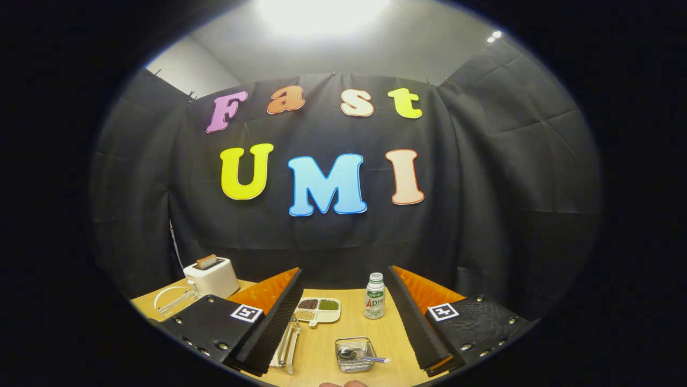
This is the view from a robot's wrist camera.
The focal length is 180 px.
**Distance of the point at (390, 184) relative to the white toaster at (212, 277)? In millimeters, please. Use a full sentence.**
The 3D distance between the white toaster at (212, 277) and the point at (390, 184) comes to 846 millimetres.

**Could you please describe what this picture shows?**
A fisheye view shows two black and orange gripper jaws over a wooden table with various kitchen items, in front of a black curtain with colourful letters on it.

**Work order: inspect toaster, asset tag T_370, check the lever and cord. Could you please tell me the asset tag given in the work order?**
T_370

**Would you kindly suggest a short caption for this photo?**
Gripper facing a tabletop breakfast setup

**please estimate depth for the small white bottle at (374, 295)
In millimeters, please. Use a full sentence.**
The photo places the small white bottle at (374, 295) at a depth of 401 millimetres.

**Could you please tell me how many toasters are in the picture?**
One toaster

